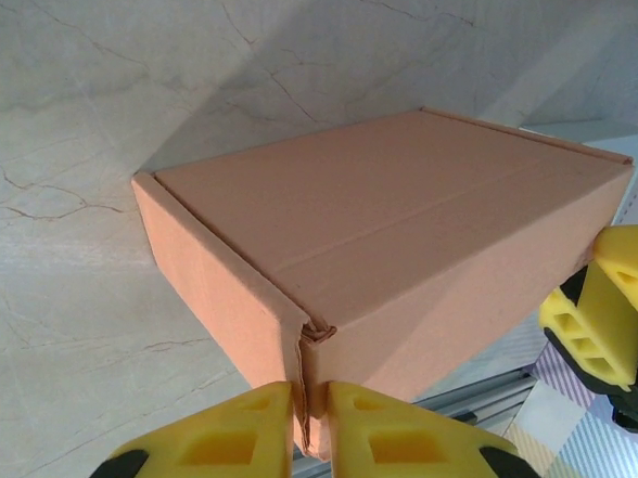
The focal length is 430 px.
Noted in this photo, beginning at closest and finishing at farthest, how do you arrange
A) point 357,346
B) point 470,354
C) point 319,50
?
point 357,346
point 470,354
point 319,50

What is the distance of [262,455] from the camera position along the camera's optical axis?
0.061m

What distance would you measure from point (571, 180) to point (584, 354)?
0.093 m

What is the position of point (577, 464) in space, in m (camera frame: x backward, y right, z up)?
(-0.640, 0.388, -0.339)

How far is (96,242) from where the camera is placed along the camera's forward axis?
0.148 meters

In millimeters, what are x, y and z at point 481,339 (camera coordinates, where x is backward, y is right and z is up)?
(-141, 53, -33)

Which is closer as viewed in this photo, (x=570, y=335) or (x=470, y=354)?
(x=470, y=354)

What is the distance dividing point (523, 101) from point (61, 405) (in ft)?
1.021

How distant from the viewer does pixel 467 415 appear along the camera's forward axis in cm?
52.7

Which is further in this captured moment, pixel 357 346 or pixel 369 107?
pixel 369 107

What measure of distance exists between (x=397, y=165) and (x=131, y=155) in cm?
9.2

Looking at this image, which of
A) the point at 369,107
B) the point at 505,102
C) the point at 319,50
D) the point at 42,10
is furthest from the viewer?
the point at 505,102

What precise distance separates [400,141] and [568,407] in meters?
0.664

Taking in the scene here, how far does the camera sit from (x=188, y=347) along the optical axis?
0.197 metres

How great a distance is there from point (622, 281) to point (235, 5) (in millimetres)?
170

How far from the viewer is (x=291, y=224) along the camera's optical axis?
0.381 ft

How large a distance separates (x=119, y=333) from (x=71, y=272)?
36 mm

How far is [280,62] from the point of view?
6.41 inches

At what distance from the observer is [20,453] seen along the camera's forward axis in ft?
0.543

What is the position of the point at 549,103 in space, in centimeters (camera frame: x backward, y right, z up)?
(-30.9, 16.6, 9.8)

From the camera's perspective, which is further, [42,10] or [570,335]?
[570,335]

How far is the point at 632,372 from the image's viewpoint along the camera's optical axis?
18.1cm

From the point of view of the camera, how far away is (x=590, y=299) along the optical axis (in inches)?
7.24
